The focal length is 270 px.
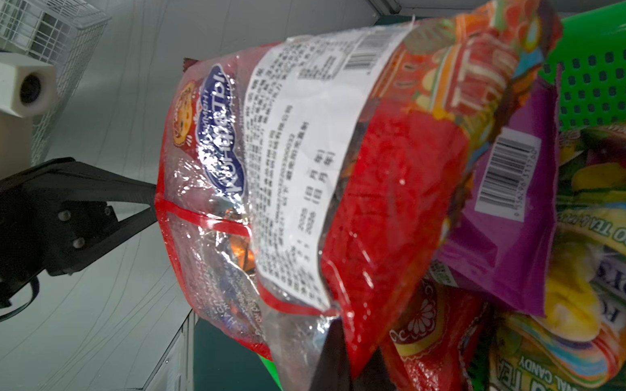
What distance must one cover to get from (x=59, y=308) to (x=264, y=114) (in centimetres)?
70.7

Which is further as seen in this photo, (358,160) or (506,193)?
(506,193)

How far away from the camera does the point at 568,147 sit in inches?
5.83

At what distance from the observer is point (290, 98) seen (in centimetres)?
8.8

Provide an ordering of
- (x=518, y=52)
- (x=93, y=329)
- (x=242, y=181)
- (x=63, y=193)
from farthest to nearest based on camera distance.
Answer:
(x=93, y=329), (x=63, y=193), (x=242, y=181), (x=518, y=52)

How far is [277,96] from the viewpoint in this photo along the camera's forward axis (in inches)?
3.63

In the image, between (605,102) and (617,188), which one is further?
(605,102)

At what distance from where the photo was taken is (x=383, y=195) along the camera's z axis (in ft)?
0.217

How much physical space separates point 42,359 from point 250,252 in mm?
740

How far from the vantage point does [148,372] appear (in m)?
0.728

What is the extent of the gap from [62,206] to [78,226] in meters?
0.015

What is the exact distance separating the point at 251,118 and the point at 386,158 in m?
0.055

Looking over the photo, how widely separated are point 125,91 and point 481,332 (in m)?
0.527

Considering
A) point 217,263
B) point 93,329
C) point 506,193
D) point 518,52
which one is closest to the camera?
point 518,52

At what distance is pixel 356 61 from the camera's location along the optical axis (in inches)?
3.12

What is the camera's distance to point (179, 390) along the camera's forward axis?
574 mm

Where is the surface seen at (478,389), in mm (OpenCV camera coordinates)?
(100, 109, 159)

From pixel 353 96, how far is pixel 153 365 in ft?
2.845

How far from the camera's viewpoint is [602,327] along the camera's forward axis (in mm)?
97

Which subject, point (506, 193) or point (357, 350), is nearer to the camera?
point (357, 350)

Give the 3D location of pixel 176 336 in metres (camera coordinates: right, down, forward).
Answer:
(-0.320, 0.311, 0.696)

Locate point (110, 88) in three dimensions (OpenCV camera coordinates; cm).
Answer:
(-29.8, -14.9, 43.2)

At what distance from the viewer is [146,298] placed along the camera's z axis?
24.92 inches
